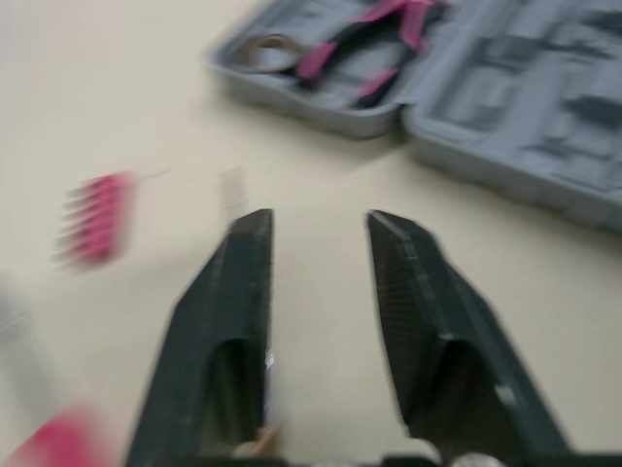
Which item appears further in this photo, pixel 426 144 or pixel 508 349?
pixel 426 144

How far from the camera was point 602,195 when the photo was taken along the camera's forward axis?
13.6cm

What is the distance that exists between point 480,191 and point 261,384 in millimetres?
126

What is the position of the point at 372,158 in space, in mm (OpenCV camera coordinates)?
(27, -34, 173)

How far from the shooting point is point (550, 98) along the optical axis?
0.551ft

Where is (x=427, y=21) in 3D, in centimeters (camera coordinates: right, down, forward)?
(6.2, -11.5, 20.5)

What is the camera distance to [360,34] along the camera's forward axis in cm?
21.2

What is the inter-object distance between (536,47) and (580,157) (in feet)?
0.248

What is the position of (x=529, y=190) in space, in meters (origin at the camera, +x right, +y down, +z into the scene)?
(0.084, -0.016, 0.147)

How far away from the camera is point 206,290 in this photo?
0.066 metres

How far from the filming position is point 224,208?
172 mm

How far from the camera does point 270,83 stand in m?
0.193

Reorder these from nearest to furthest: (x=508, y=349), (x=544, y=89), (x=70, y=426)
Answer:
(x=508, y=349), (x=70, y=426), (x=544, y=89)

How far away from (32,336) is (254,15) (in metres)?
0.219

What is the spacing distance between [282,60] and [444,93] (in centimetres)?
9.3

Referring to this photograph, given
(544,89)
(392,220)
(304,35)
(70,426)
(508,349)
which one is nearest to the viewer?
(508,349)

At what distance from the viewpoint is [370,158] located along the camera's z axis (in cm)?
17.3

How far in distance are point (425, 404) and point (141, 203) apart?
16.5cm

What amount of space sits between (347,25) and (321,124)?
0.237ft

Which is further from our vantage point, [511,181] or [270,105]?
[270,105]

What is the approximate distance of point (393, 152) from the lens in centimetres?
17.4

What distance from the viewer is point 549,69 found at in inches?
7.09

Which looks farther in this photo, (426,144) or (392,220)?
(426,144)
